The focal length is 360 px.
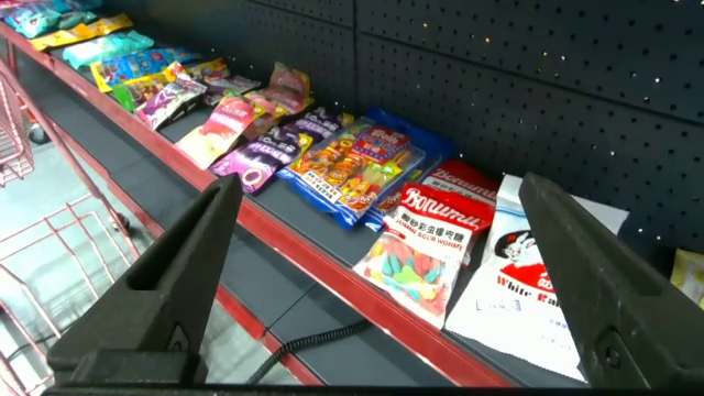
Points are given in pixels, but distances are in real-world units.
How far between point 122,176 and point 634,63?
136.8 centimetres

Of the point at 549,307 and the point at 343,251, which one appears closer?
the point at 549,307

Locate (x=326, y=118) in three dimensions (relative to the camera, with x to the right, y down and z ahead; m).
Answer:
(-0.053, -0.158, 0.698)

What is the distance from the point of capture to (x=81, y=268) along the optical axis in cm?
103.6

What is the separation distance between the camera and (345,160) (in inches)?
22.53

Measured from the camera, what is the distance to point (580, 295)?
92mm

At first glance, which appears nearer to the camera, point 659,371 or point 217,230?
point 659,371

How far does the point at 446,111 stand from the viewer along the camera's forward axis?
0.591 metres

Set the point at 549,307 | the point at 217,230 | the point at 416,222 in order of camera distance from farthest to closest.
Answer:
the point at 416,222
the point at 549,307
the point at 217,230

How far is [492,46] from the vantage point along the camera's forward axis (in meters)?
0.485

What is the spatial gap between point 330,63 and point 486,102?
0.313 meters

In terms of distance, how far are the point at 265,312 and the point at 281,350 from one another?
0.110 meters

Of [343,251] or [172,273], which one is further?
[343,251]

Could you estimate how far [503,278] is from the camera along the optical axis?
41.4 cm

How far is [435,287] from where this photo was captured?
0.422m

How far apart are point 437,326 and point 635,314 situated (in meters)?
0.356

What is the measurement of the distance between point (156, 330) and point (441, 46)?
0.548 m

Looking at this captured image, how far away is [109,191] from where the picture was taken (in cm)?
123.5

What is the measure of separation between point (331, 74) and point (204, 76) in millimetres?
358

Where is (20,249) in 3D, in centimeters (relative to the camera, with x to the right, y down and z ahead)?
(-102.2, 14.8, 110.3)

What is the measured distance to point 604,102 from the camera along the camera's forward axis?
44.1 cm

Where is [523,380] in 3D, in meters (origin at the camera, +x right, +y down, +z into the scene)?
(0.172, 0.183, 0.370)

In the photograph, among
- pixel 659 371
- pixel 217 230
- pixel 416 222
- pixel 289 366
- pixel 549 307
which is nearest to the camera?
pixel 659 371
